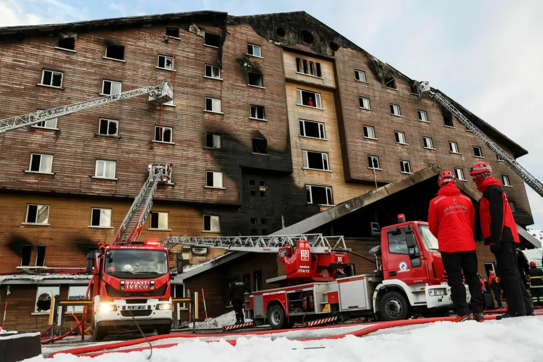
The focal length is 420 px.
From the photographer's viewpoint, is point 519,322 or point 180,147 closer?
point 519,322

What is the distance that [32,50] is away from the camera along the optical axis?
2525cm

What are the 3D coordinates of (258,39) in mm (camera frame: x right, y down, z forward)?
(-1037, -11002, 32469)

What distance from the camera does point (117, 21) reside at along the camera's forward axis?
27.6m

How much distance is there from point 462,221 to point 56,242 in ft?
72.2

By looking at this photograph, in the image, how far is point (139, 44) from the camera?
28.3 meters

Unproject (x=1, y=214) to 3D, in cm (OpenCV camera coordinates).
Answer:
(-1439, 176, 2219)

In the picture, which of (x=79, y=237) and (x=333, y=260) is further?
(x=79, y=237)

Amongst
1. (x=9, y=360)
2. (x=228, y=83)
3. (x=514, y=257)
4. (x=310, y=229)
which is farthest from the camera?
(x=228, y=83)

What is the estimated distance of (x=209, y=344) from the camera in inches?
182

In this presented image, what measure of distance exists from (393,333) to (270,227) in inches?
902

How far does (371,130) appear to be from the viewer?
33719 mm

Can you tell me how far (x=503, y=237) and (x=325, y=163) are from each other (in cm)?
2542

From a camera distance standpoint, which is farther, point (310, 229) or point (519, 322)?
point (310, 229)

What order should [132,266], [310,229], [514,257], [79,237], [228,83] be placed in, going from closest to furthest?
[514,257]
[132,266]
[310,229]
[79,237]
[228,83]

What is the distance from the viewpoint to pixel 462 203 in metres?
6.73

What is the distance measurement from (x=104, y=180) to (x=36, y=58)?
28.4 feet

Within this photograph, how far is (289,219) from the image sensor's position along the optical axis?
2856 centimetres

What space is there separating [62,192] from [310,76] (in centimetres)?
2034

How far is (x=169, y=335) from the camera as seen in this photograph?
6480 millimetres

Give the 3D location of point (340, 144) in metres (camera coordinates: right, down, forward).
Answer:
(5.43, -2.85, 32.66)

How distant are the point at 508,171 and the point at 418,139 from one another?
10034mm

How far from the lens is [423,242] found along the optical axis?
10109 mm
